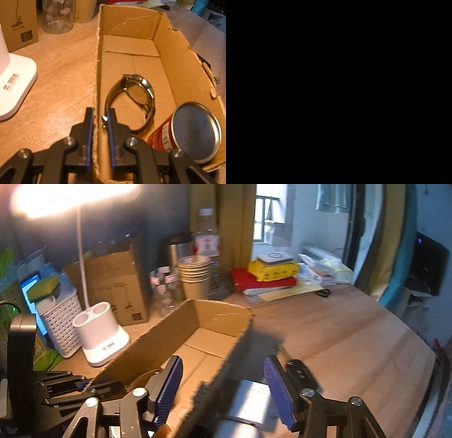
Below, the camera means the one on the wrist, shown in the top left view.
<question>Tell me the distance between the camera and the cardboard box located at x=151, y=74. Use a full sentence.</question>
<answer>The distance between the lens and the cardboard box located at x=151, y=74 is 9.0 inches.</answer>
<question>Find the depth of the spot at pixel x=206, y=68. Use a full sentence.</question>
<answer>The spot at pixel x=206, y=68 sits 5.7 inches from the camera.</answer>
<question>From the camera's point of view, is the spot at pixel x=142, y=94 more than 3 inches away? Answer yes or no.</question>
<answer>yes</answer>
